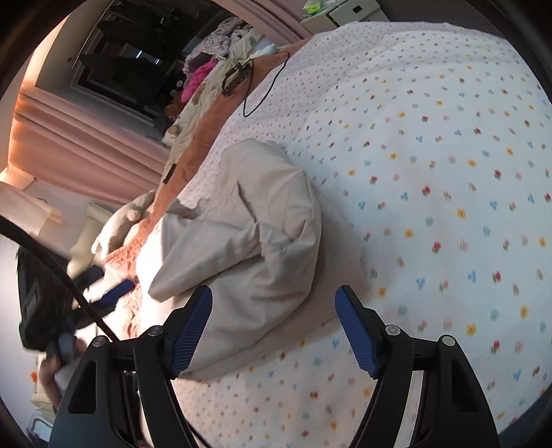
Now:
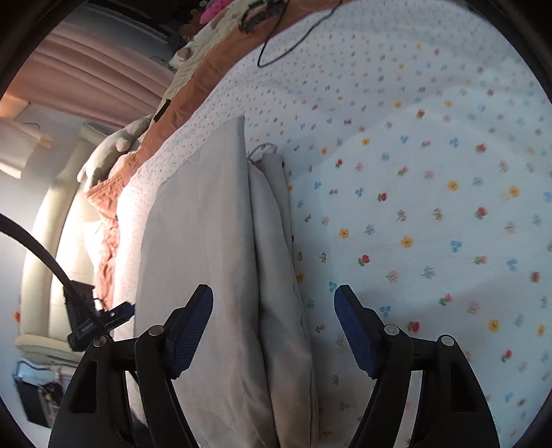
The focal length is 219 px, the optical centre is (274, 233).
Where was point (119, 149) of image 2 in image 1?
[131, 219]
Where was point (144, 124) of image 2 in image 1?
[150, 197]
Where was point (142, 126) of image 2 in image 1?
[148, 198]
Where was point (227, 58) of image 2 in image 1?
[218, 118]
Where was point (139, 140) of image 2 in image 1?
[147, 210]
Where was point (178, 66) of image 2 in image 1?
[171, 143]
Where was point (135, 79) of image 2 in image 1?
[134, 156]
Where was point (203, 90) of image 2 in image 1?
[205, 146]
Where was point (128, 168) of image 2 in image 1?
[144, 229]
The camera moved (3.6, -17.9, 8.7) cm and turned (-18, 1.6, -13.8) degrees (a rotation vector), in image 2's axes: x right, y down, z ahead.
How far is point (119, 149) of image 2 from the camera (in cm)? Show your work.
Same point in image 1: (131, 219)
Lens distortion: too large to triangulate
Estimated depth ≈ 88.9 cm
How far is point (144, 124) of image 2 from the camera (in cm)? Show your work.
Same point in image 1: (150, 197)
Lens distortion: too large to triangulate
Estimated depth ≈ 100.5 cm
